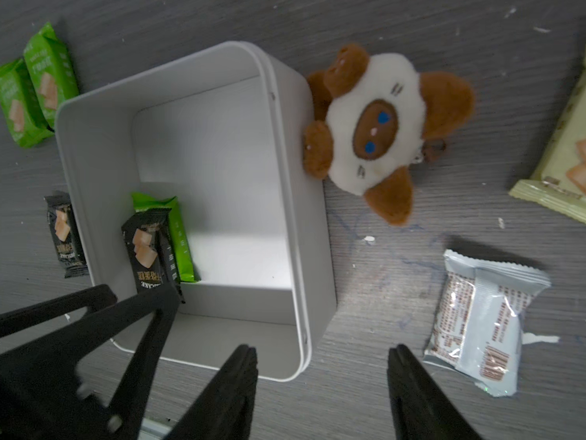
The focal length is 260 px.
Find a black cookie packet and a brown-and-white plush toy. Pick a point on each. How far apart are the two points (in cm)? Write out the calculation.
Black cookie packet: pixel (147, 250), depth ≈ 21.9 cm
Brown-and-white plush toy: pixel (372, 123), depth ≈ 14.1 cm
Offset in the image plane ≈ 19.0 cm
Depth offset = 21.9 - 14.1 = 7.8 cm
Total distance = √(offset in the image plane² + depth offset²) = √(19.0² + 7.8²) = 20.5 cm
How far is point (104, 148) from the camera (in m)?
0.22
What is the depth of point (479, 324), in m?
0.16
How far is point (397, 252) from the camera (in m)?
0.18
